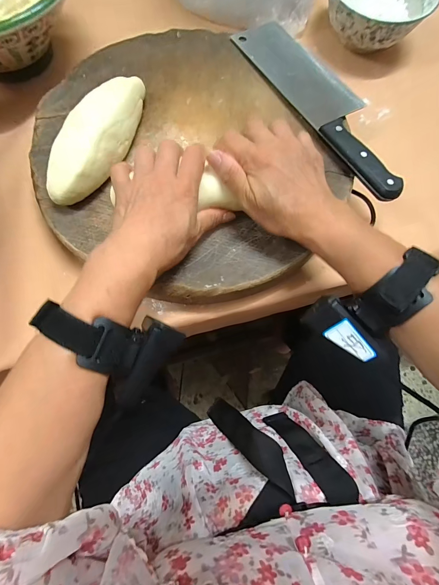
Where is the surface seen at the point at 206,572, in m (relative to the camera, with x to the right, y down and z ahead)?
(-0.008, 0.165, 0.171)

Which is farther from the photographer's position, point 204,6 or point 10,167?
point 204,6

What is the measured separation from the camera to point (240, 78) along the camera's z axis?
357 millimetres

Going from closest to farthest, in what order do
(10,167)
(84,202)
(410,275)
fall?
(410,275) < (84,202) < (10,167)

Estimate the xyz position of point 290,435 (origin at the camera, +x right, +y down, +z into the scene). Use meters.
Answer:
(0.078, 0.158, 0.319)

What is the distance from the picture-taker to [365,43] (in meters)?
0.401

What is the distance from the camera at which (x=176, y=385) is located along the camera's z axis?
0.959m

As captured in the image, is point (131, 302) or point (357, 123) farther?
point (357, 123)

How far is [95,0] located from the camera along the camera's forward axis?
0.410 meters

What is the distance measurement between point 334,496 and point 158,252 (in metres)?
0.254

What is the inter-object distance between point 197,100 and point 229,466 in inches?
16.10

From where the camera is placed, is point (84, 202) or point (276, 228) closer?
point (276, 228)

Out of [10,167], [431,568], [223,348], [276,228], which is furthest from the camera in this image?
[223,348]

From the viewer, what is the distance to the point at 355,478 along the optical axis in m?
0.267

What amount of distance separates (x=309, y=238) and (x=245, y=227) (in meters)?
0.076

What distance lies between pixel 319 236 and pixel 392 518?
20.3 cm

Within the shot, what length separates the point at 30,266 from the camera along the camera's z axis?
32.3 centimetres

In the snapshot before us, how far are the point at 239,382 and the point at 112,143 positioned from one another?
2.749 ft

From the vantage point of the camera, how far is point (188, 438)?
0.343 m

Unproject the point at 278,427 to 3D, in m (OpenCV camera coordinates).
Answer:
(0.069, 0.157, 0.336)

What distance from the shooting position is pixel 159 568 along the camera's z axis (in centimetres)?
18.1

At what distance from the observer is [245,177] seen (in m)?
0.254

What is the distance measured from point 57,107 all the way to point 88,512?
398 millimetres
